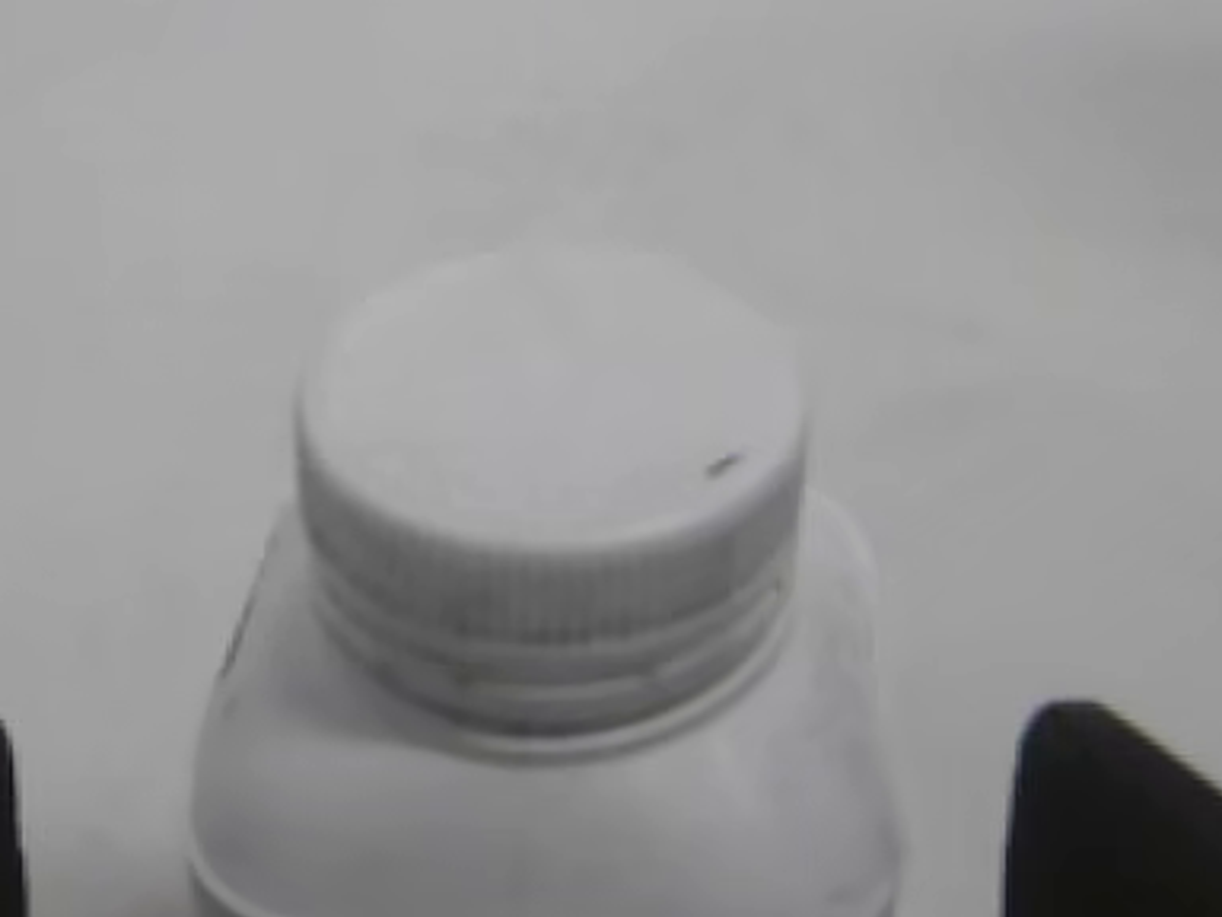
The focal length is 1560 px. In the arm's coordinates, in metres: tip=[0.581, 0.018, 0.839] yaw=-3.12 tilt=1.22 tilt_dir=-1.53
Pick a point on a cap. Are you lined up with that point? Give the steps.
Cap: pixel (545, 472)
Where the gripper would land if lowered vertically: (515, 824)
Gap right in the picture ≈ 0.003 m
Gap up in the picture ≈ 0.012 m
Picture right, in the arm's axes = (cos(yaw), sin(yaw)) = (cos(-3.12), sin(-3.12)) = (-1.000, -0.022)
Picture up, in the arm's axes = (-sin(yaw), cos(yaw)) = (0.022, -1.000)
Move = gap right × picture right + gap up × picture up = 0.003 × (-1.000, -0.022) + 0.012 × (0.022, -1.000) = (-0.003, -0.012) m
Goal = tip + move = (0.581, 0.018) + (-0.003, -0.012) = (0.578, 0.006) m
Length of the move = √((-0.003)² + (-0.012)²) = 0.012 m
Lined up (within 0.02 m)? 0.012 < 0.02, so yes
